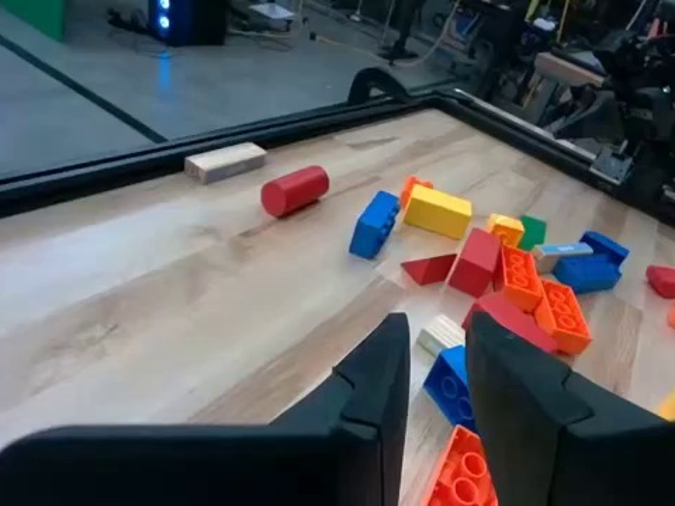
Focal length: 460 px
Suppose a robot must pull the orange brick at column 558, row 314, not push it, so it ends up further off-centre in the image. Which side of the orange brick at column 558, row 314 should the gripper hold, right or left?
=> right
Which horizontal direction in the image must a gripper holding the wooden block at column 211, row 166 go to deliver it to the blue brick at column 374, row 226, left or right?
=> right
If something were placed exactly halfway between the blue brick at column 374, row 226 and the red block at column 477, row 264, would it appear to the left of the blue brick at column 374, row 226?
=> no
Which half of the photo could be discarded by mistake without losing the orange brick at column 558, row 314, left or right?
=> left
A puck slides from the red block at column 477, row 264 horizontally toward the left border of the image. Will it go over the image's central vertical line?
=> yes
